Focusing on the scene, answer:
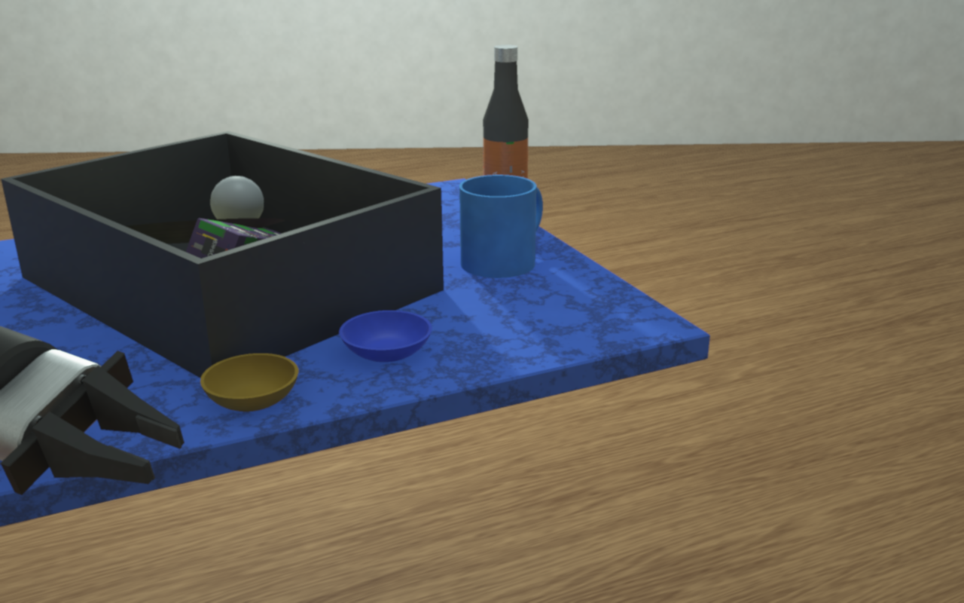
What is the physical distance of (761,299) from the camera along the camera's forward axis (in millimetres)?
2575

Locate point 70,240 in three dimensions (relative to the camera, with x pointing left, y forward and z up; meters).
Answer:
(0.429, 0.982, 0.064)

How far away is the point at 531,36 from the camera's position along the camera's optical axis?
3.94m

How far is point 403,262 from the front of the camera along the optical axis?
1004mm

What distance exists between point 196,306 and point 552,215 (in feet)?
8.12

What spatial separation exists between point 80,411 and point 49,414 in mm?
26

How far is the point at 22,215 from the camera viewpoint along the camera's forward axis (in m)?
1.05

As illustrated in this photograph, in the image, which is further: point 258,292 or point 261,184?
point 261,184

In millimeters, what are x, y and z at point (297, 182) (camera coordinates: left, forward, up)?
(231, 1178, 149)

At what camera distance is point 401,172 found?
147.65 inches

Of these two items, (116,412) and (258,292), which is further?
(258,292)

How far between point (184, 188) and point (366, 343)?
445 mm

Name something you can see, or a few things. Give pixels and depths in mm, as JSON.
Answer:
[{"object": "bowl", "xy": [250, 381], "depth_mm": 858}]

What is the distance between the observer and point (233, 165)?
4.153ft

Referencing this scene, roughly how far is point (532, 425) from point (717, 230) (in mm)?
1393

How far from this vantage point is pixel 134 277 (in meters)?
0.91

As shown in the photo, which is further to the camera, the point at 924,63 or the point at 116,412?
the point at 924,63

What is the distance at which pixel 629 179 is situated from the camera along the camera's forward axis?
11.976 ft
